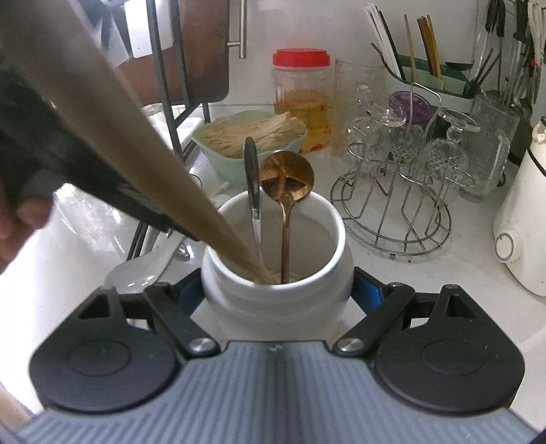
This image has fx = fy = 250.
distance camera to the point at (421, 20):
25.6cm
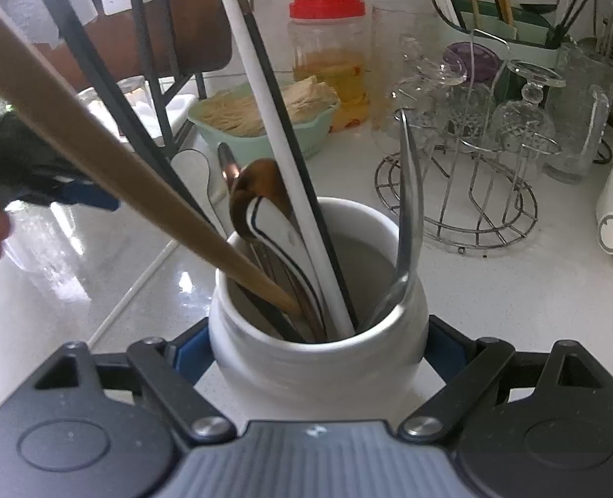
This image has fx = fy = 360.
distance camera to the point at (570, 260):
27.2cm
